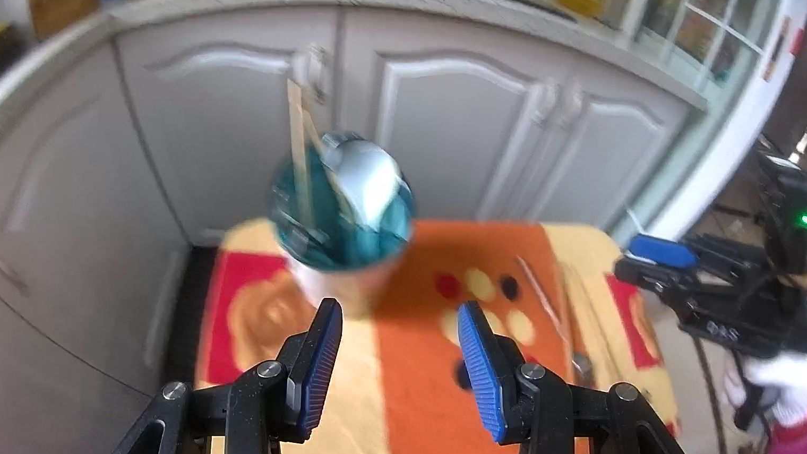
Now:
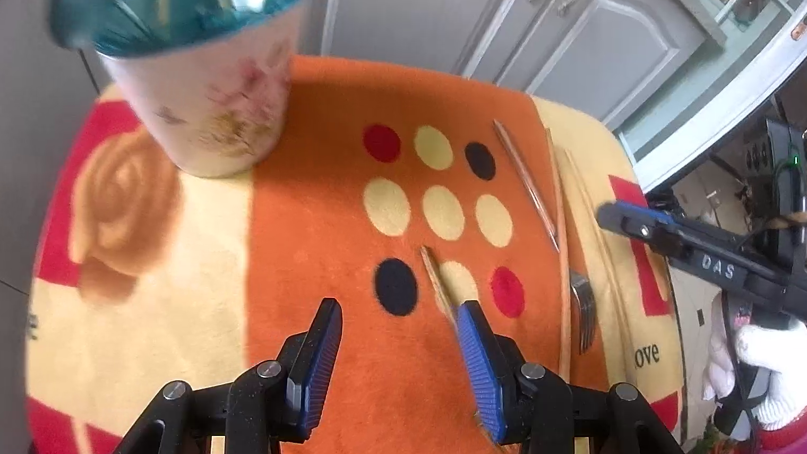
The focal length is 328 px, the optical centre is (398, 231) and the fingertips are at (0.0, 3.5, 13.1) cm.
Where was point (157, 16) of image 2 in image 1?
[306, 220]
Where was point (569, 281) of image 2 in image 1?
[572, 358]
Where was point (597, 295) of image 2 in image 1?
[594, 363]
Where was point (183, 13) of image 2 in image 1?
[323, 219]
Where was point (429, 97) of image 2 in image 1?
[471, 245]
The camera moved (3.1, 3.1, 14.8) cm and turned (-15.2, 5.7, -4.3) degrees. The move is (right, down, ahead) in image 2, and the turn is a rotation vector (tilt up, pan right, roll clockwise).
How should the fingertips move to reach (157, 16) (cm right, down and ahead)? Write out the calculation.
Same point in image 1: (306, 220)
Lens distortion: too large to triangulate
Depth ≈ 12.1 cm
Right of the camera ≈ -14.1 cm
Down from the camera ≈ -12.6 cm
Offset = (right, down, depth) - fingertips = (-14.1, -12.6, 12.1) - (0.0, 3.5, 13.1) = (-14.1, -16.1, -1.0) cm
Between the fingers? no
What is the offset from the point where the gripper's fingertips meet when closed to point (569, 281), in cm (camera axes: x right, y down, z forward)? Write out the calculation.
Same point in image 1: (572, 358)
Lens distortion: too large to triangulate
Depth ≈ 22.3 cm
Right of the camera ≈ 13.0 cm
Down from the camera ≈ 3.8 cm
Offset = (right, down, depth) - fingertips = (13.0, 3.8, 22.3) - (0.0, 3.5, 13.1) = (13.0, 0.3, 9.2) cm
Between the fingers? no
